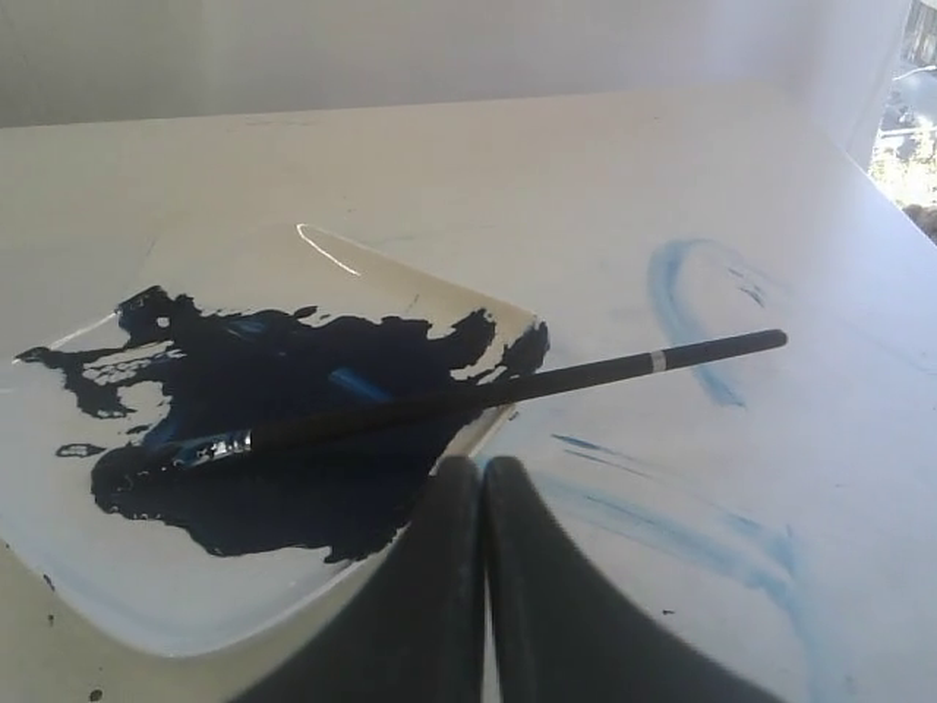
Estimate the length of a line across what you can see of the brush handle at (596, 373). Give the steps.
Actual size: about 27.8 cm
Edges: (251, 442), (785, 337)
Size in pixels = sqrt((785 - 251)^2 + (442 - 337)^2) = 544 px
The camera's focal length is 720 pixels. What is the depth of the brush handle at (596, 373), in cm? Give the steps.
Distance = focal length * actual size / size in pixels = 720 * 27.8 / 544 = 36.8 cm
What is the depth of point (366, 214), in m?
0.534
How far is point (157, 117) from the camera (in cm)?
80.8
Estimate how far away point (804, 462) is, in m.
0.319
